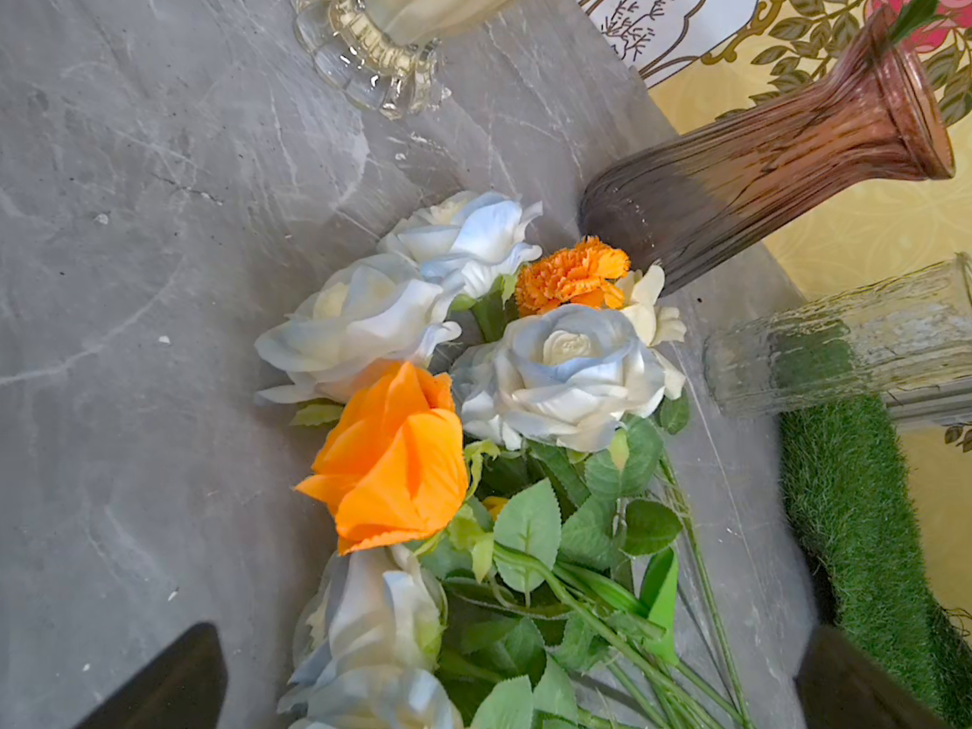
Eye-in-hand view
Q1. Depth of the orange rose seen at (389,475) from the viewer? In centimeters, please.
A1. 20.0

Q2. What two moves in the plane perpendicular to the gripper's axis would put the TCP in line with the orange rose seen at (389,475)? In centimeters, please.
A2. 3.8 left, 4.5 down

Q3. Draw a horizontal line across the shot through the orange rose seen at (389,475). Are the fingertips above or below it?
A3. below

